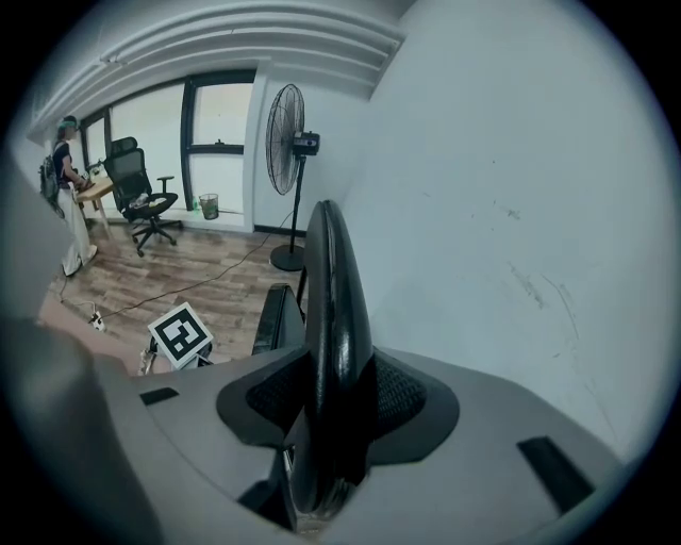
Judge whether the point at (355, 242) lies more than 0.7 metres away from the camera.
Yes
camera distance: the point at (455, 205) less than the point at (193, 244)?
Yes
Does the point at (465, 198) sit beyond the 0.6 metres mark from the camera?
No
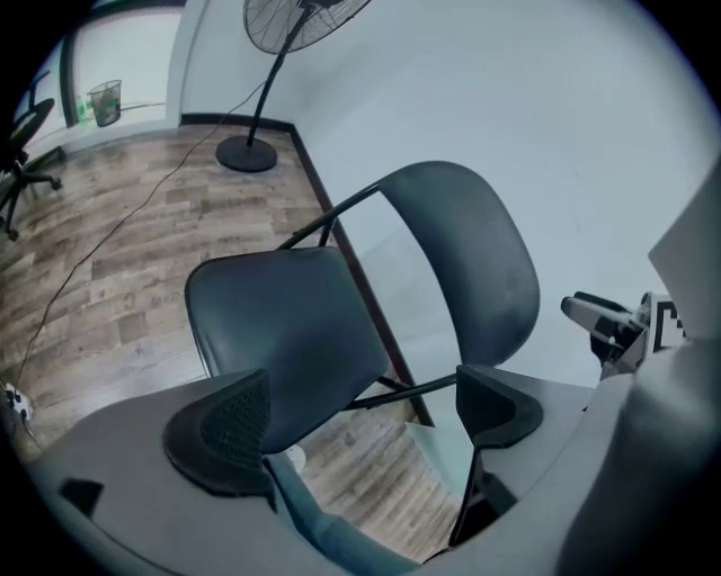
Judge whether the point at (478, 349) lies more than 0.2 metres away from the camera.
Yes
camera distance: the point at (303, 204) less than the point at (503, 334)?
No
Does the point at (285, 231) sit beyond the 0.57 metres mark from the camera?
Yes
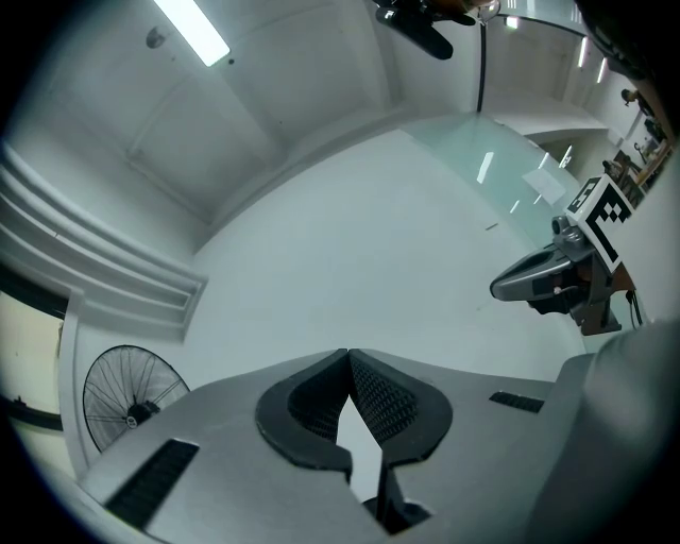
Judge whether the point at (304, 206) lies more than 0.6 metres away from the camera.
Yes
camera distance: the point at (344, 214) less than the point at (453, 267)?
No
Does the point at (267, 219) sit beyond the 0.8 metres mark from the camera?
Yes
